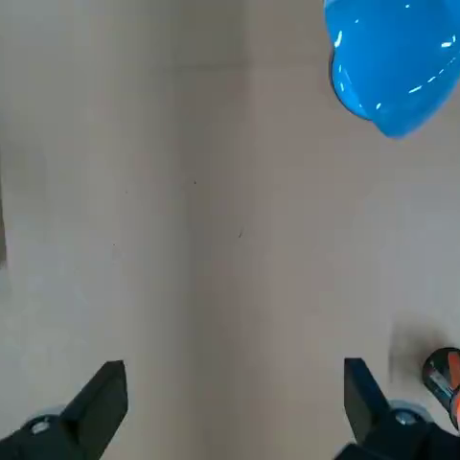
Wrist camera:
Is the blue desk lamp sitting left or right of the fingertips? Answer in a sentence.
Compared with the jaws, the blue desk lamp is off to the right.

Distance the end effector must still advance to draw level with the blue desk lamp, in mm? Answer in a sentence.
Only counting the approach direction, the blue desk lamp is forward of the fingertip plane by 86 mm.

